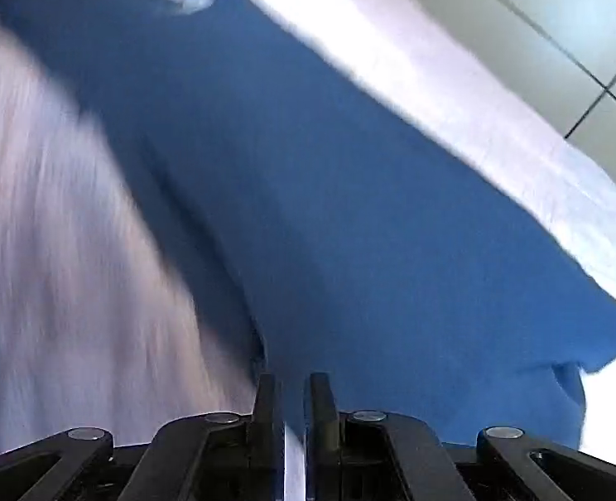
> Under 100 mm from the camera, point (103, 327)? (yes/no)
no
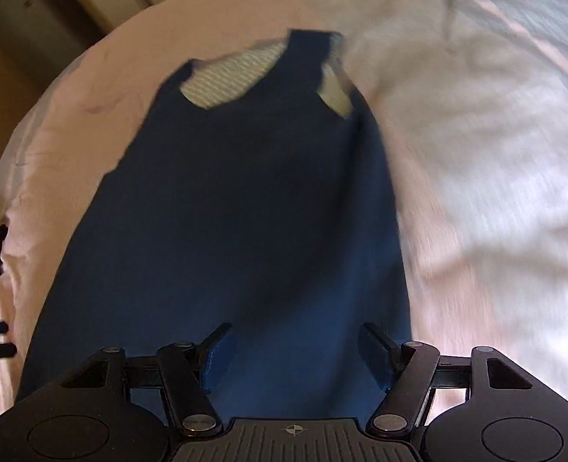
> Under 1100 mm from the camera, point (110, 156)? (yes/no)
yes
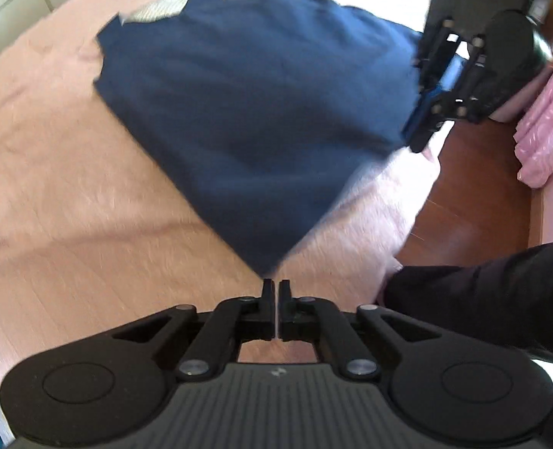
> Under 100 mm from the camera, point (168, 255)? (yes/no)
no
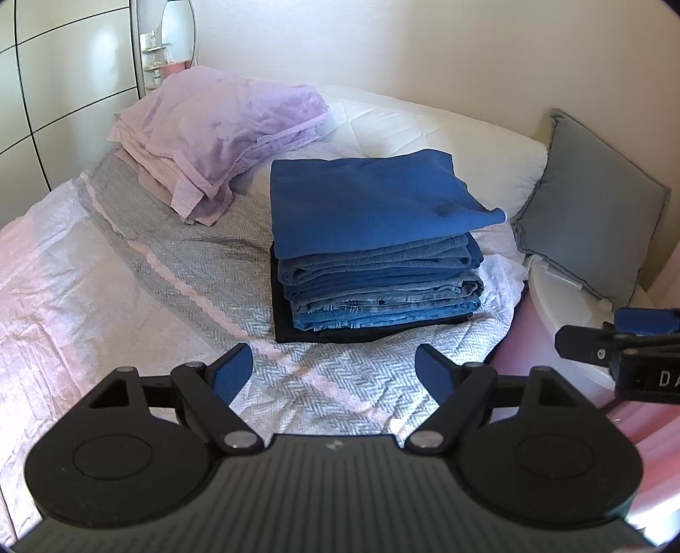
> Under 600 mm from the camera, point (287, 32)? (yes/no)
no
